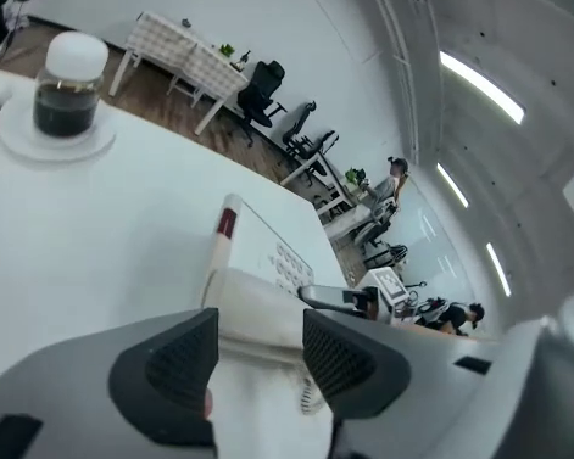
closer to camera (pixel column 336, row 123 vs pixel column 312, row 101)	pixel column 312, row 101
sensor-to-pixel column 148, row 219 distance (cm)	17.4
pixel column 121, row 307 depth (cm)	11.7
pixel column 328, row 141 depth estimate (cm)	376.8
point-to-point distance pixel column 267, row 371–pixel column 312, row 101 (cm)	368.6
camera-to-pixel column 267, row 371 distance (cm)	20.8
